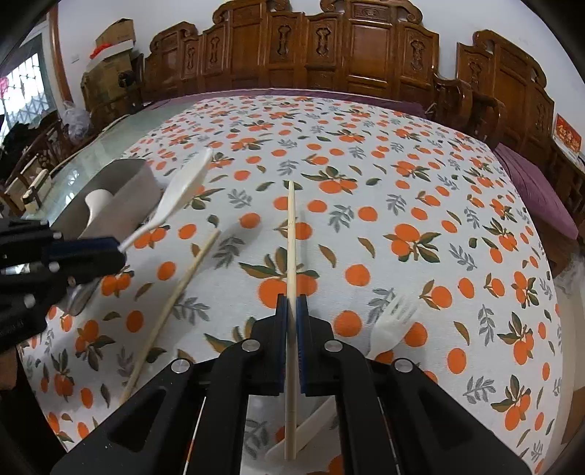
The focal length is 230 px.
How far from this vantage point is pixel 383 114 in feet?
1.375

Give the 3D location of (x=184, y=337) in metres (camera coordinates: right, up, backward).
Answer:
(-0.082, -0.070, -0.149)

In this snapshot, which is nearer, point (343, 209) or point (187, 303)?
point (187, 303)

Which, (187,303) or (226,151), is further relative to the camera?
(226,151)

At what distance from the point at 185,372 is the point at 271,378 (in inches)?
1.16

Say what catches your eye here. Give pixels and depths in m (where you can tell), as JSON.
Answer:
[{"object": "purple cushion", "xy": [537, 190]}, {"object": "wooden chopstick", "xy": [291, 234]}, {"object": "white plastic fork", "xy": [391, 325], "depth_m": 0.148}, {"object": "orange-patterned cloth", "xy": [420, 205], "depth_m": 0.226}]

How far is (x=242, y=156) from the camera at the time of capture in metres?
0.304

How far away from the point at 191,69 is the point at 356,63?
110.5cm

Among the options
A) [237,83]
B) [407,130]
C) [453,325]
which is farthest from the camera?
[237,83]

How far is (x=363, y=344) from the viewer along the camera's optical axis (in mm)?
142

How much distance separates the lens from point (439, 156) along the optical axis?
30.2cm

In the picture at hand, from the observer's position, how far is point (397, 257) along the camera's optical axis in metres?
0.186

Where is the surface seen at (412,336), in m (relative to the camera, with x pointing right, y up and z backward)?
(0.091, -0.067, -0.141)

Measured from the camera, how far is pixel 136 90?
1.195 m

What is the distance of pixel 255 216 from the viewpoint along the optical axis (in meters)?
0.224

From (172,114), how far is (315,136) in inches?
19.87

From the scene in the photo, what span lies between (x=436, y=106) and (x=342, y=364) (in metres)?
1.032

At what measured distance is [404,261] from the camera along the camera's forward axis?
18.3 centimetres
